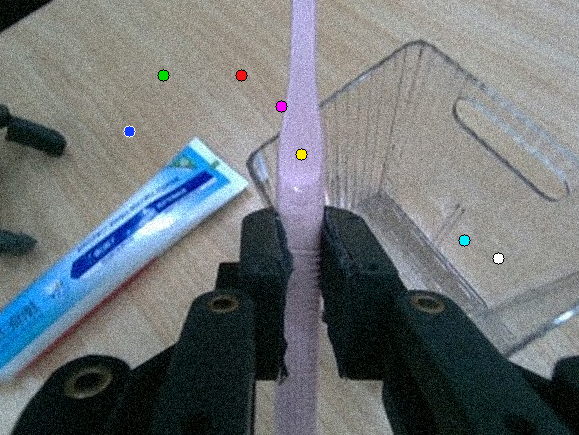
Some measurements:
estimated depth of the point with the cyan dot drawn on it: 8.7 inches
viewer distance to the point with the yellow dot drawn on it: 3.5 inches
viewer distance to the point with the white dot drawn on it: 8.0 inches
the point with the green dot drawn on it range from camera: 13.1 inches
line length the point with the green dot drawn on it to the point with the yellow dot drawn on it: 11.5 inches
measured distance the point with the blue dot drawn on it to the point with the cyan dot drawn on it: 10.1 inches
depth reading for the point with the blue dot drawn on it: 12.3 inches
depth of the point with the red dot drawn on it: 12.7 inches
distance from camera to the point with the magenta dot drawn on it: 12.0 inches
